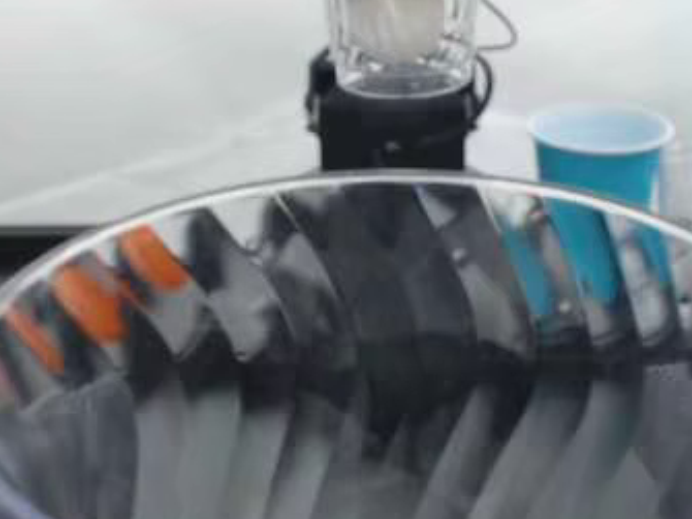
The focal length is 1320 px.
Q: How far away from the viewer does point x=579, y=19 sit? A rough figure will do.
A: 1039 mm
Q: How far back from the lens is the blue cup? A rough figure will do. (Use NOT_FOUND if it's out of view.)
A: 822 mm
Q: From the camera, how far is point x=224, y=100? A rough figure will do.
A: 1110 mm
